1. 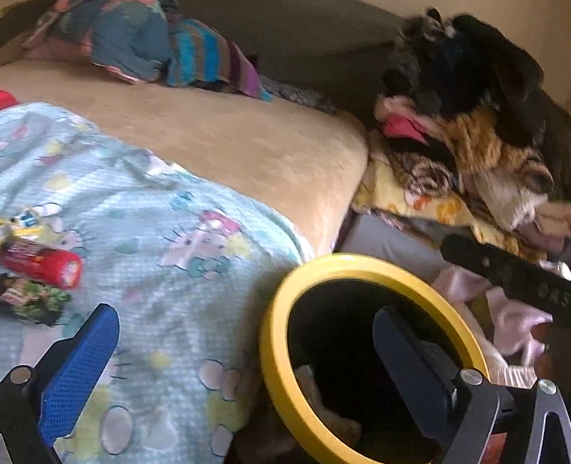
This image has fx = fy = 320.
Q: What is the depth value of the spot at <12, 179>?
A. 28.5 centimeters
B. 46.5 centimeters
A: A
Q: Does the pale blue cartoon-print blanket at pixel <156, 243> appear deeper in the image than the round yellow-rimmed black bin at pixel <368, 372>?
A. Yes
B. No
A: B
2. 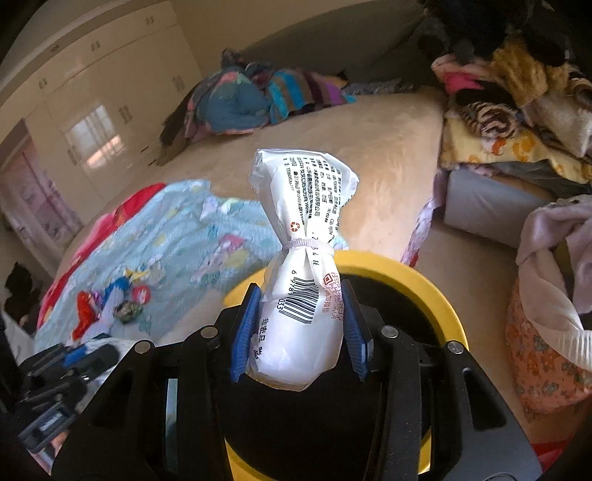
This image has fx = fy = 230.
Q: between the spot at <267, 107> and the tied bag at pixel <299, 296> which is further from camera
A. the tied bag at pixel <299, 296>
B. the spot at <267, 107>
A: B
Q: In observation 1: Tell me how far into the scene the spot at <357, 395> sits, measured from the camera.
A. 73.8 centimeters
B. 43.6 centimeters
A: B
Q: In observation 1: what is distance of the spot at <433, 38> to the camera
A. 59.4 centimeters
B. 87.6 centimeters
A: B
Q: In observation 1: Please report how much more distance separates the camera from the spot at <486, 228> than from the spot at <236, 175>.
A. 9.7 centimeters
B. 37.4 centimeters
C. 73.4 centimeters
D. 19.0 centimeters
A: B
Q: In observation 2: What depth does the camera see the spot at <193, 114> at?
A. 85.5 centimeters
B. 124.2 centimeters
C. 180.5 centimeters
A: B
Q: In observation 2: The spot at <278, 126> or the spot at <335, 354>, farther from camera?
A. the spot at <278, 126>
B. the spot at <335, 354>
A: A
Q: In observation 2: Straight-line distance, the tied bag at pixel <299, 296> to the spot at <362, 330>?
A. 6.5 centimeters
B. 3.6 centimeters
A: B
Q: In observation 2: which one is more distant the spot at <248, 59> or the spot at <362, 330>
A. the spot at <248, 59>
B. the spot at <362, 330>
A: A
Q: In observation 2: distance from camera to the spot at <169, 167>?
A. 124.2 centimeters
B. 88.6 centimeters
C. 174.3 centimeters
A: A
